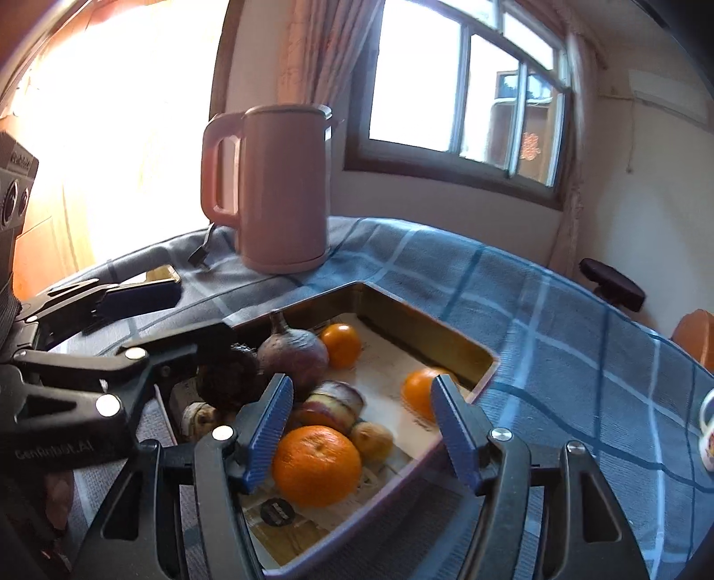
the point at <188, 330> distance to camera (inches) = 3.6
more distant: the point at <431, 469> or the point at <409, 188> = point at <409, 188>
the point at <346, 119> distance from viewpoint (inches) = 35.5
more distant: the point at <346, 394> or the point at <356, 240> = point at <356, 240>
